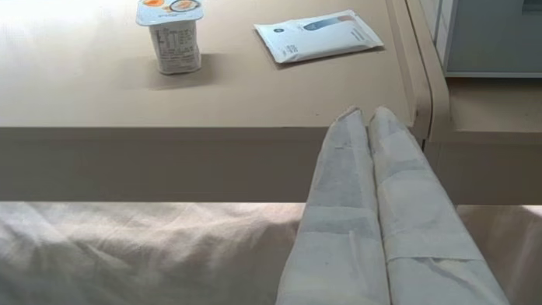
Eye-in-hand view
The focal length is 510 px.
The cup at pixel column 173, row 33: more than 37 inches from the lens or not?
No
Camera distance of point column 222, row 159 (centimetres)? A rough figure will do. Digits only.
48
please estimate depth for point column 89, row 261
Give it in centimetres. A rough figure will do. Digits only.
80
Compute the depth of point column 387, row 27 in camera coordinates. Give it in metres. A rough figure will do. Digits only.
0.59
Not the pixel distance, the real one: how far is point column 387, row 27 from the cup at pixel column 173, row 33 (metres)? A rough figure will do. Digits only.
0.25
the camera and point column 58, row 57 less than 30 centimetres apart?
No
